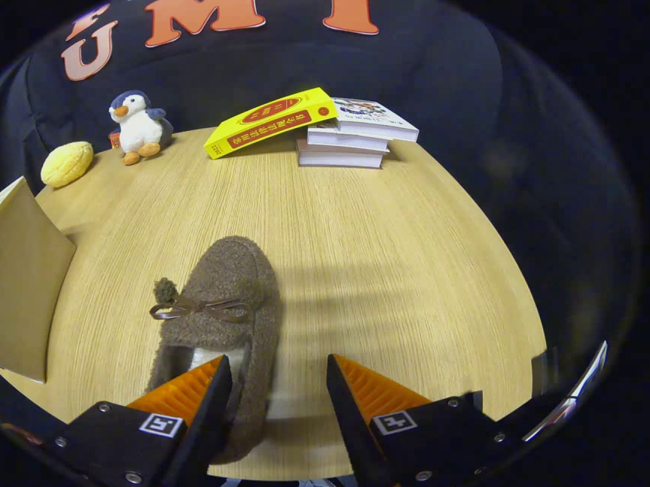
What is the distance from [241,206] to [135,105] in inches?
17.23

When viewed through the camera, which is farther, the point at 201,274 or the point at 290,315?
the point at 290,315

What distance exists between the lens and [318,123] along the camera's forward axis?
1.342 feet

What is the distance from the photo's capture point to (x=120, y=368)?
0.149 meters

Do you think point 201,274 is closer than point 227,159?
Yes

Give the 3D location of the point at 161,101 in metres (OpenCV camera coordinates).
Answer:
(-0.462, -0.527, 0.513)

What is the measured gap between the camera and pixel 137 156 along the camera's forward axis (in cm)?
42.4

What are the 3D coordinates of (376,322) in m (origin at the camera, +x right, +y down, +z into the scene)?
(0.053, 0.086, 0.225)

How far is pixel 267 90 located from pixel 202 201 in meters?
0.470

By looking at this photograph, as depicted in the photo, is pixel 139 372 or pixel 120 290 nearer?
pixel 139 372

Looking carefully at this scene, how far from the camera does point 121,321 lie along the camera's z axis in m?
0.185

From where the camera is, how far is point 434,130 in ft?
2.135

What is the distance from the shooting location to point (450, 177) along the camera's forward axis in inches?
18.39

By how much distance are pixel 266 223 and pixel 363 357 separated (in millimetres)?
212

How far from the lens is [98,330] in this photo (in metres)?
0.169

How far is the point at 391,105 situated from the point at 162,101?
2.230 ft

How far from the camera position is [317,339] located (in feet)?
0.679

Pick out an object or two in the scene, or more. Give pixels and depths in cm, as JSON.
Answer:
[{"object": "table", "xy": [391, 227], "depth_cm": 32.5}]
